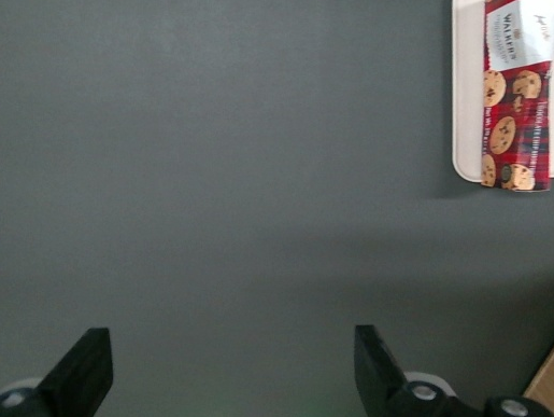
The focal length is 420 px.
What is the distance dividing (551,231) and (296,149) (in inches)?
14.55

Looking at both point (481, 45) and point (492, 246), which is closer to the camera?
point (481, 45)

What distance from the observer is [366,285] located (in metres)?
0.618

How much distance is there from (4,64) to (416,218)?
62.1 centimetres

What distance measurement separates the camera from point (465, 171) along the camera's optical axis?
22.65 inches

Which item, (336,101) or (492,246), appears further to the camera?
(492,246)

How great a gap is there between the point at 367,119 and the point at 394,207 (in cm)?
12.9

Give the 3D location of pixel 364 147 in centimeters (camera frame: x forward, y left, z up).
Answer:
(57.3, -11.9, 8.4)

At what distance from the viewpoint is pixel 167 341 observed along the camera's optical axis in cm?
65.4

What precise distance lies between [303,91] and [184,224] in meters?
0.255

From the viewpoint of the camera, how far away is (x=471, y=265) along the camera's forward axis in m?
0.605

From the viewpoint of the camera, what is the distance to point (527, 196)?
0.580m

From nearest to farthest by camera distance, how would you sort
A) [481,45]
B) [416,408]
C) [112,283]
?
[416,408]
[481,45]
[112,283]

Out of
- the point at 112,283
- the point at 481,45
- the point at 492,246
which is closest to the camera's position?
the point at 481,45

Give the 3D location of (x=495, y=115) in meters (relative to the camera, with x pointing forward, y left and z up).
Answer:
(0.533, -0.276, 0.117)

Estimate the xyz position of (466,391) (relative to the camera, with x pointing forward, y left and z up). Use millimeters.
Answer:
(650, -286, -277)

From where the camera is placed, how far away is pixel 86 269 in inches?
24.93

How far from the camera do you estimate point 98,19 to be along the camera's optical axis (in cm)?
54.6

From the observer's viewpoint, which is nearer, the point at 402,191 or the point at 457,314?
the point at 402,191

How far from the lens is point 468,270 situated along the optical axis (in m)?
0.607

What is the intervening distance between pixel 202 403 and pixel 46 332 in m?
0.277

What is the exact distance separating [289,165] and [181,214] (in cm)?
17.4

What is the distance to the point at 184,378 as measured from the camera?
0.669 meters
